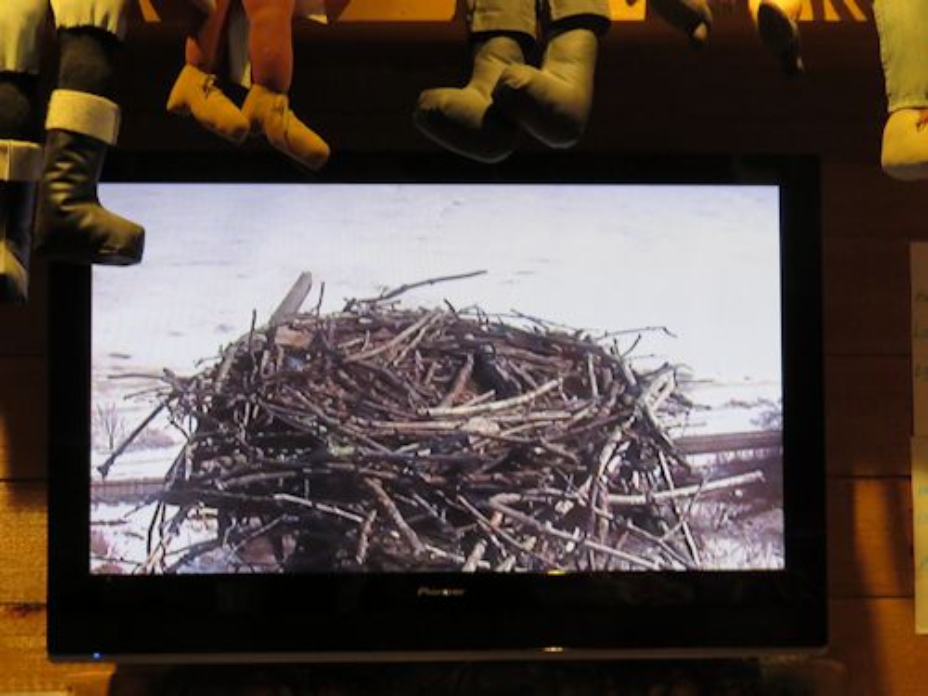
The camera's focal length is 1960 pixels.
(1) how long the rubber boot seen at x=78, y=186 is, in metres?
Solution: 0.188 m.
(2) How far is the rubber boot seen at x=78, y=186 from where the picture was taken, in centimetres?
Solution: 214.8 cm.
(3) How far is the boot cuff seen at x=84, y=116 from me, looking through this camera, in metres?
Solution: 2.161 m.
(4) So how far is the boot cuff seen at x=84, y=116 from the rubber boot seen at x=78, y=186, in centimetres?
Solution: 8.0 cm.
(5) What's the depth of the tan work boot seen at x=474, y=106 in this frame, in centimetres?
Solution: 215.7 cm.
